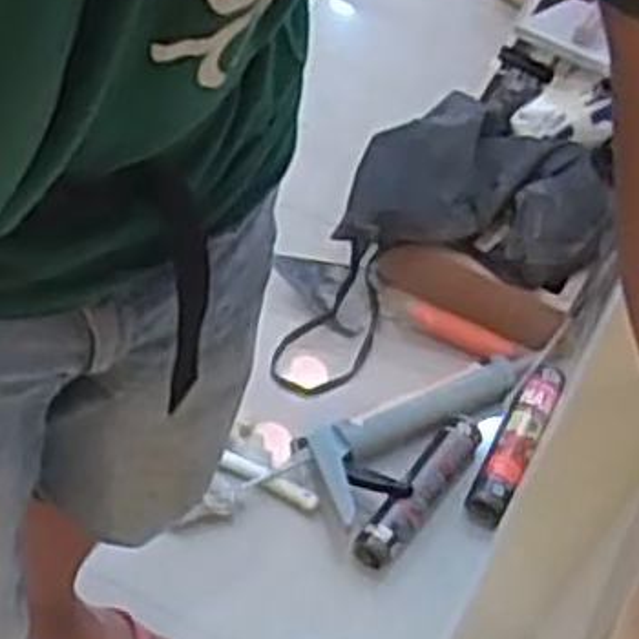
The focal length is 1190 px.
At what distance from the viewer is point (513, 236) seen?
144.7cm

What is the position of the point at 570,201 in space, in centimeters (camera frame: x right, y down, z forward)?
(29.5, -13.5, 147.4)

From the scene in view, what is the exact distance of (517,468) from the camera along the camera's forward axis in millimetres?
1392

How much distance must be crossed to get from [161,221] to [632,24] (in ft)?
0.854

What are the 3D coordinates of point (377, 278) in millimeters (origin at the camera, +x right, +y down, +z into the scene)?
(72, -50, 1553)

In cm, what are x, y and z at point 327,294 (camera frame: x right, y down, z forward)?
(0.9, -2.9, 153.5)

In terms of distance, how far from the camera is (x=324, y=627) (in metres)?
1.325

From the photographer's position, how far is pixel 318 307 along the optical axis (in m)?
1.533

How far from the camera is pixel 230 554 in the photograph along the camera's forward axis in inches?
52.95

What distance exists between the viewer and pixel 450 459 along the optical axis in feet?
4.597

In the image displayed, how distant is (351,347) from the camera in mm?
1542

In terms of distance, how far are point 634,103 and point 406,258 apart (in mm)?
1120

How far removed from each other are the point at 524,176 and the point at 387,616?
547mm

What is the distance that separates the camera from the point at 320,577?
4.441 feet

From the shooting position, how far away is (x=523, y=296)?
1.469 meters
